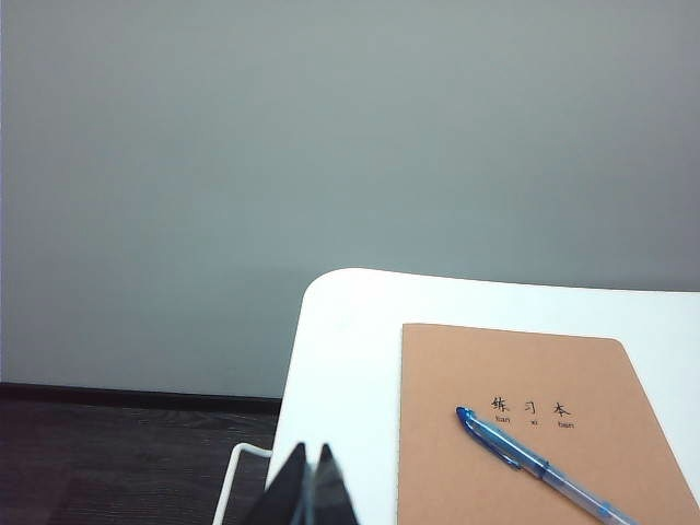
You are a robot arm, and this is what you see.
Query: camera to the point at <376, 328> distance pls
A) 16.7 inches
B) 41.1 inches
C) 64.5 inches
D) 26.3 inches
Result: A)
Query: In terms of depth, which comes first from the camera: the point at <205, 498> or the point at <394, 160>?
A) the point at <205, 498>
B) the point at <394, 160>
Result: B)
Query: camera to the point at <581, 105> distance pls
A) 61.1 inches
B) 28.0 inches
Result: B)
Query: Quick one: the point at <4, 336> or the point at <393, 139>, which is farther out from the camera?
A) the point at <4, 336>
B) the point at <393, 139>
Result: A)
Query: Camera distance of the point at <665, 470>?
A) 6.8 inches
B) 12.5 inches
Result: B)
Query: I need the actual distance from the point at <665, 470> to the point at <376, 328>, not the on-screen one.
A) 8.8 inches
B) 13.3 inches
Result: A)
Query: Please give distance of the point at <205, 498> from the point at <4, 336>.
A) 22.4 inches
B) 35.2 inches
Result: A)
